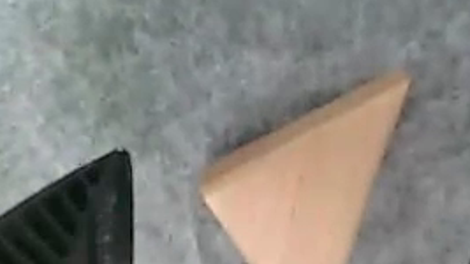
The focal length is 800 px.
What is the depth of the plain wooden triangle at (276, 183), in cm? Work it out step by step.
Real span ≈ 2.4 cm
Endpoints: (216, 163), (362, 214)
Span in pixels = sqrt((362 - 216)^2 + (214 - 163)^2) = 155 px
Distance = focal length * real span / span in pixels = 800 * 2.4 / 155 = 12.4 cm
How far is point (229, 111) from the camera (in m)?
0.125
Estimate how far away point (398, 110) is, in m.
0.119
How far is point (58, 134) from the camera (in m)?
0.129
